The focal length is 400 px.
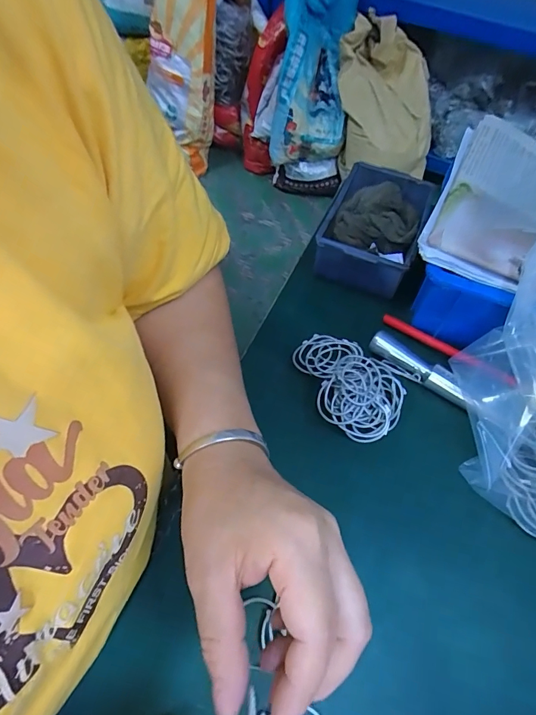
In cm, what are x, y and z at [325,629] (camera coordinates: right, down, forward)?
(2.3, 10.6, 14.9)

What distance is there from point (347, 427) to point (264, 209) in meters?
1.497

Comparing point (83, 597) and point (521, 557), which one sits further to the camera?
point (521, 557)

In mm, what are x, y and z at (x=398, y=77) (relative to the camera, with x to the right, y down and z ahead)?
(488, -1036, 1501)

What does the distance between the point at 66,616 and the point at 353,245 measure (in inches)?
13.52

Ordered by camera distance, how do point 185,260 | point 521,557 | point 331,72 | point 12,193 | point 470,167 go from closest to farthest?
point 12,193 < point 185,260 < point 521,557 < point 470,167 < point 331,72

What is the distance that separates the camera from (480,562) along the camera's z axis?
27.8cm

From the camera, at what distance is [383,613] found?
0.864ft

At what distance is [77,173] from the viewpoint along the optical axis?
0.508ft

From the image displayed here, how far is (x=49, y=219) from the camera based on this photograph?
0.146 metres

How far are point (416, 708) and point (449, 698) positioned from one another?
22 mm

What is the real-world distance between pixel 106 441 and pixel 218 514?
0.058 m

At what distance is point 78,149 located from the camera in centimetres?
15.3

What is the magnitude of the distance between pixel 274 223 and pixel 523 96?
1.084 meters

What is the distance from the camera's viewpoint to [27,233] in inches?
5.45

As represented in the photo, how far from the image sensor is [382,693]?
23.8 centimetres

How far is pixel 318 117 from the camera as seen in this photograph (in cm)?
151.2

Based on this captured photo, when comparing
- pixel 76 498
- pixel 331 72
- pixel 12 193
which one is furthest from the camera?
pixel 331 72

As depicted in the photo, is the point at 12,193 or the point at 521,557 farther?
the point at 521,557

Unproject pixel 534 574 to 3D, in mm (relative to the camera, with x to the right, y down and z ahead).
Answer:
(195, 159, 271)

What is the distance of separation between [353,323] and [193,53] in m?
1.619

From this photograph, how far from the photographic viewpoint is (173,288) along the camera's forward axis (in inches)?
10.09

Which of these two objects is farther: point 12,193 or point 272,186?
point 272,186
